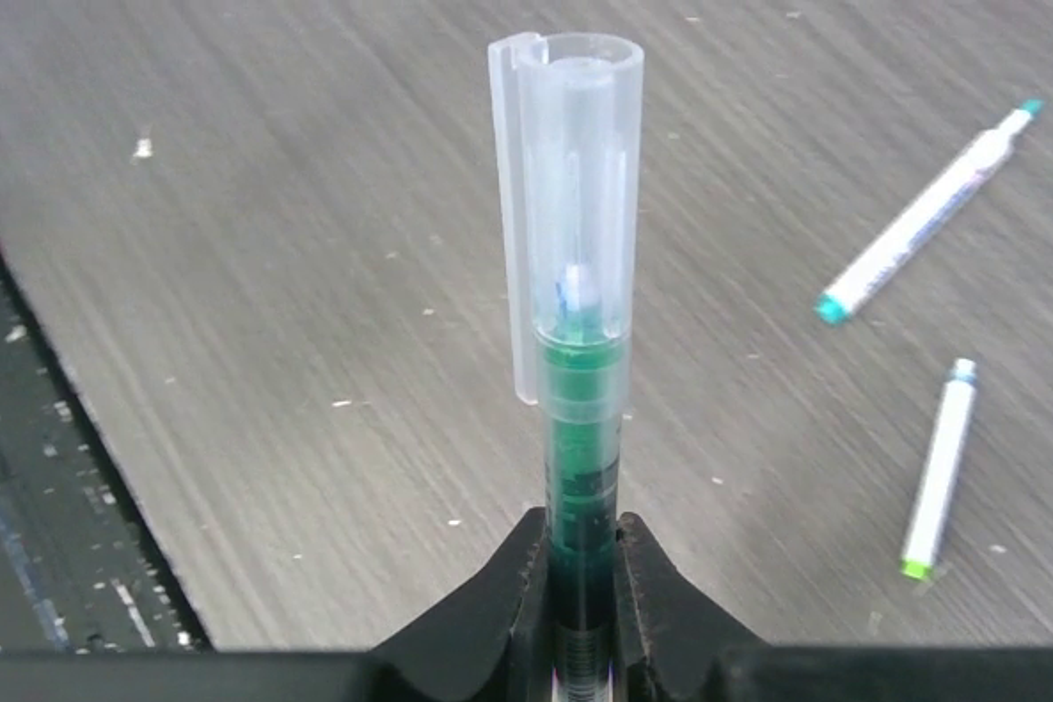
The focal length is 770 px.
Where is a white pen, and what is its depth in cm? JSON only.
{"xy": [940, 471], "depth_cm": 27.5}
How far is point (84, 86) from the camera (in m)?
0.418
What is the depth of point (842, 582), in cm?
28.5
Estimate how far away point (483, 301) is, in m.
0.338
